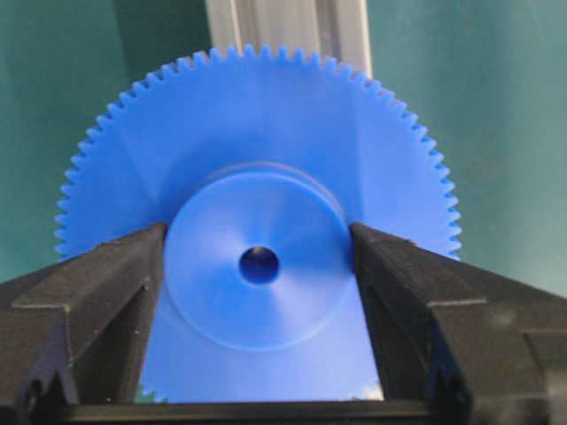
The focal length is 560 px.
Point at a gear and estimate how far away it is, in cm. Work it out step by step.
Pixel: (262, 152)
Edges: (61, 226), (455, 219)
Size in the image = sqrt((455 - 61)**2 + (226 - 219)**2) = 394 px
True size ~ 11.8 cm
Depth = focal length * true size / size in the image = 560 * 11.8 / 394 = 16.8 cm
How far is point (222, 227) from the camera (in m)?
0.153
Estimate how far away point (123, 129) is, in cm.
15.9
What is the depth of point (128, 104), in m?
0.157
